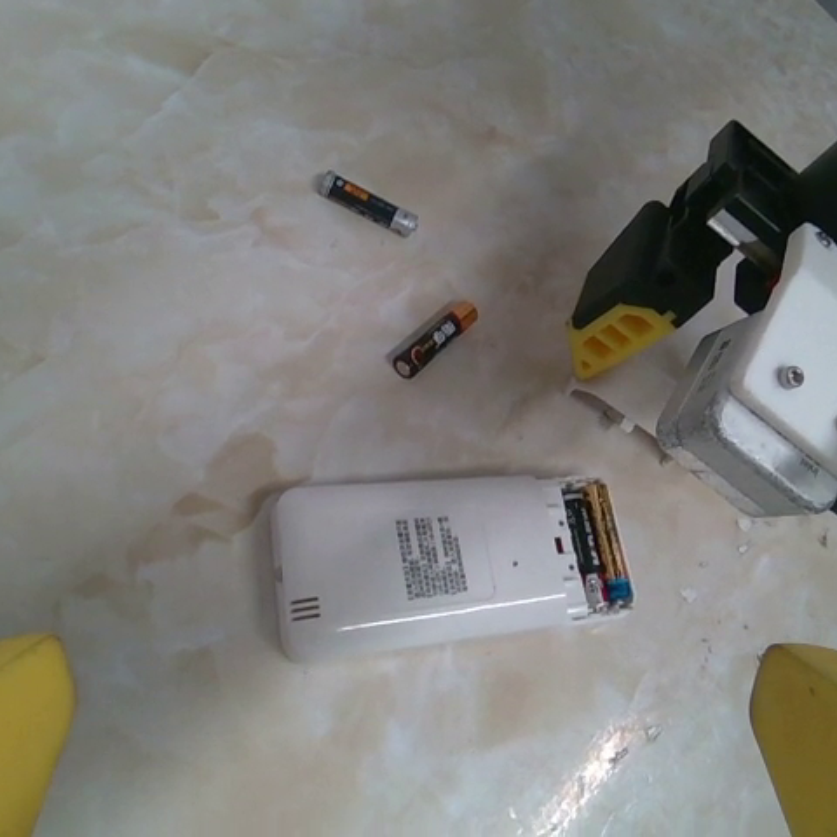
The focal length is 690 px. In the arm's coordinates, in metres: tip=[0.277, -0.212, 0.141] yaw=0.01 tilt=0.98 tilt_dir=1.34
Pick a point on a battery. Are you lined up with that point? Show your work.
Battery: pixel (335, 187)
Going straight down, the gripper lands at: (264, 728)
Gap right in the picture ≈ 0.005 m
Gap up in the picture ≈ 0.203 m
Picture right, in the arm's axes = (cos(yaw), sin(yaw)) = (cos(0.01), sin(0.01)) = (1.000, 0.010)
Picture up, in the arm's axes = (-sin(yaw), cos(yaw)) = (-0.010, 1.000)
Move = gap right × picture right + gap up × picture up = 0.005 × (1.000, 0.010) + 0.203 × (-0.010, 1.000) = (0.003, 0.203) m
Goal = tip + move = (0.277, -0.212) + (0.003, 0.203) = (0.280, -0.009) m
Length of the move = √(0.003² + 0.203²) = 0.203 m
Lined up (within 0.02 m)? 0.203 ≥ 0.02, so no
